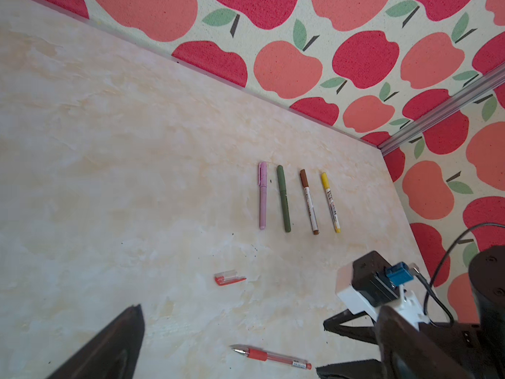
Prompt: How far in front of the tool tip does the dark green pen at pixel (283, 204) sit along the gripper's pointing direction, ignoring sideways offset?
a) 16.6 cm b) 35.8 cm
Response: b

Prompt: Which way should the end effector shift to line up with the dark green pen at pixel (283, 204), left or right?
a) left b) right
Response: b

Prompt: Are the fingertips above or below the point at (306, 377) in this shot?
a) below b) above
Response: b

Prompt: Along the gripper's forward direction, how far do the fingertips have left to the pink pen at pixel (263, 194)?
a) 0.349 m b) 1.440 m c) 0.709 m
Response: a

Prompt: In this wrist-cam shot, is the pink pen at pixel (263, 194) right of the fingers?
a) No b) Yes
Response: b

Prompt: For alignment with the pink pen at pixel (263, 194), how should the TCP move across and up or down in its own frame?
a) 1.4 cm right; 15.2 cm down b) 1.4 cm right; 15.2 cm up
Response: a

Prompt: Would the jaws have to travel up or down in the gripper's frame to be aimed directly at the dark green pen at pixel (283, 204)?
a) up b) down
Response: b

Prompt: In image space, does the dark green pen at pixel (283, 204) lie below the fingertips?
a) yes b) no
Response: b

